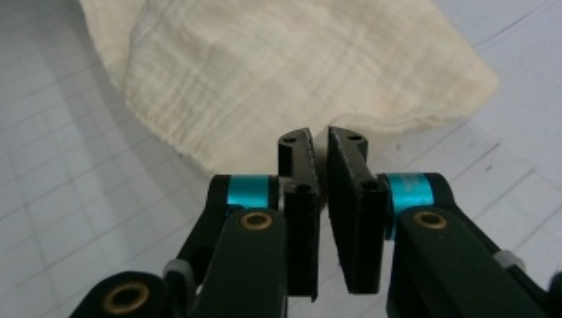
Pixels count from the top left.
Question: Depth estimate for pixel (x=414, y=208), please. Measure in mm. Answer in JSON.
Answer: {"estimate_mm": 73}

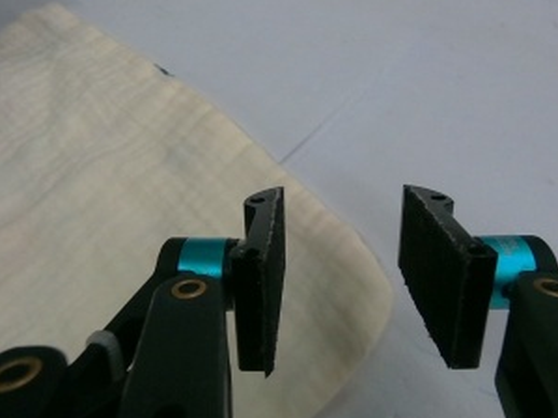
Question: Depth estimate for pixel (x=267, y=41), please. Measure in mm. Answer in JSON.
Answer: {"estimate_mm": 216}

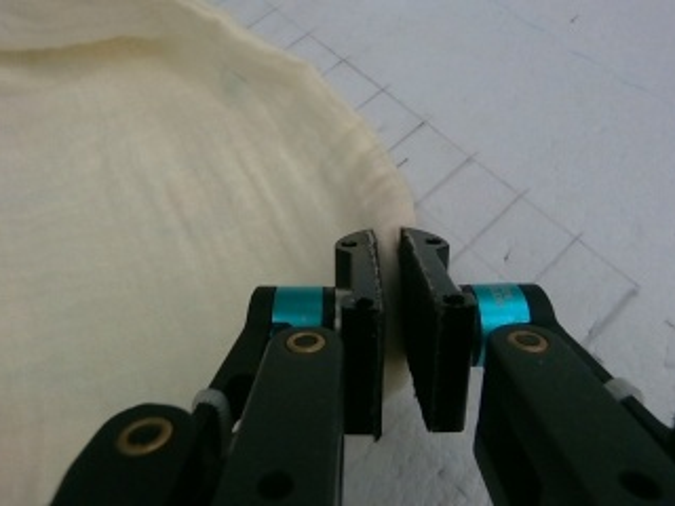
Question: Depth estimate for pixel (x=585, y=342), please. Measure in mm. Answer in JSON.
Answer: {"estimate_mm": 116}

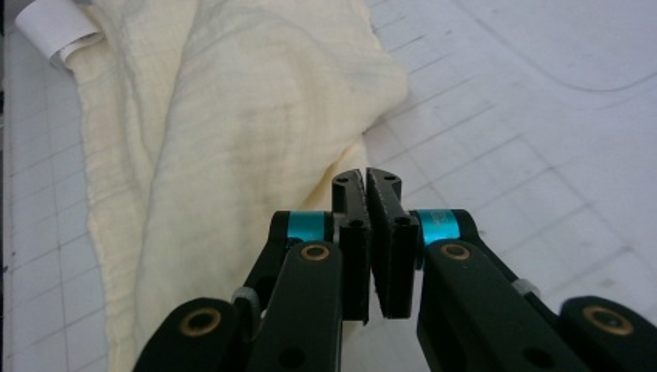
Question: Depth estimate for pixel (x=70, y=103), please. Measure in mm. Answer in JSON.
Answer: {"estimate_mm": 204}

